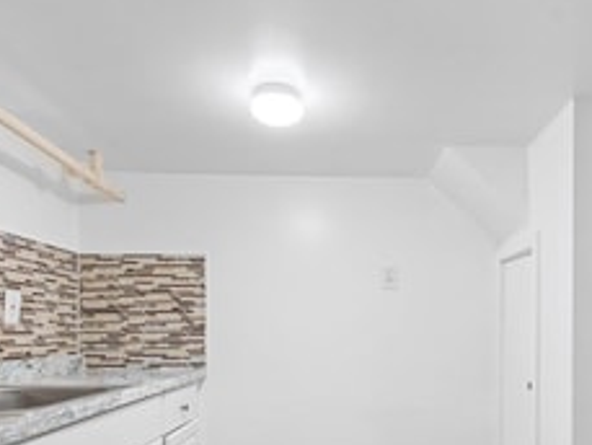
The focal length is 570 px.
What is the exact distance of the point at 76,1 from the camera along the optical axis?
66.8 inches

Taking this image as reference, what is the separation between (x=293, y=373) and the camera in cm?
313

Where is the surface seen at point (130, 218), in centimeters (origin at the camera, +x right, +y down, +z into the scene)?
(-89, 3, 336)

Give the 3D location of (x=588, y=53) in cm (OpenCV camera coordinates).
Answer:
(91, -50, 181)

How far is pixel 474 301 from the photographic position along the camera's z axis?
3.09m

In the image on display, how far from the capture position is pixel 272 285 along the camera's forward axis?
3226mm

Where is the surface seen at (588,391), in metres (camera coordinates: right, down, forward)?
(1.07, 0.62, 1.91)

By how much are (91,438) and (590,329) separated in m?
1.73

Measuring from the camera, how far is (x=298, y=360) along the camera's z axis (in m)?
3.14

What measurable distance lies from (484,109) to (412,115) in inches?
11.2

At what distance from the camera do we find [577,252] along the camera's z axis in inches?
79.2

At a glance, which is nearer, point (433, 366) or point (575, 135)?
point (575, 135)

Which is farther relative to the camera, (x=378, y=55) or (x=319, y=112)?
(x=319, y=112)

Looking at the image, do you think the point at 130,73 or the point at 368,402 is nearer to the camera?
the point at 130,73

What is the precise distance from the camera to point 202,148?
2.93 m

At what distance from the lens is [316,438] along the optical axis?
305 centimetres

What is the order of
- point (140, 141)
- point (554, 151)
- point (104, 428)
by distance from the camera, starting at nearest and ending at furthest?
point (104, 428) < point (554, 151) < point (140, 141)

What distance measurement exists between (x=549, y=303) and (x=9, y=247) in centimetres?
232

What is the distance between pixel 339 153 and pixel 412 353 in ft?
3.75

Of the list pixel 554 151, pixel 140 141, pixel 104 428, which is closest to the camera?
pixel 104 428

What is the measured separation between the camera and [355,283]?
10.4 feet

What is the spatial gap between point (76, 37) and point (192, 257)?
5.21 feet

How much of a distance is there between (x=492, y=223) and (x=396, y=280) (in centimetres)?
59
